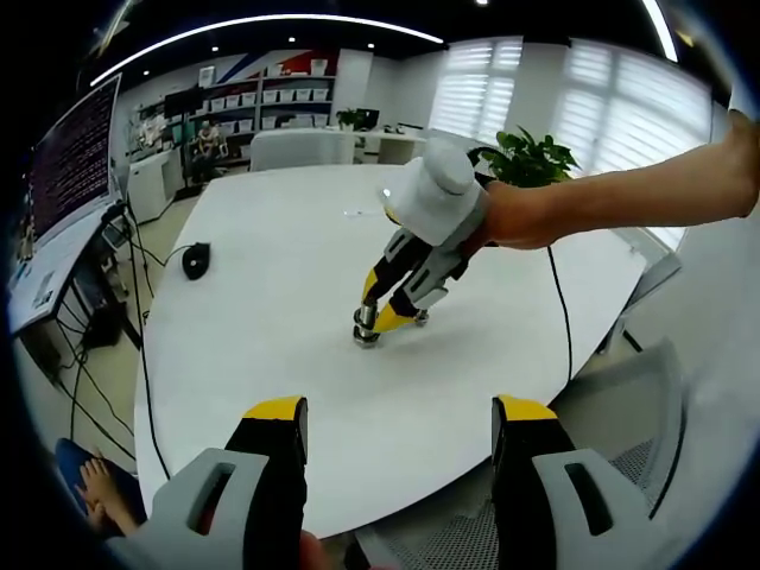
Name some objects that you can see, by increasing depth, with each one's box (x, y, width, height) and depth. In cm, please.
1. black computer mouse: [182, 242, 28, 38]; 35.6 cm
2. green potted plant: [475, 127, 103, 61]; 77.6 cm
3. green potted plant: [336, 108, 23, 23]; 248.9 cm
4. white storage box: [218, 121, 17, 16]; 286.5 cm
5. white storage box: [279, 89, 17, 13]; 299.6 cm
6. white storage box: [261, 116, 16, 13]; 317.3 cm
7. white storage box: [314, 114, 15, 14]; 352.6 cm

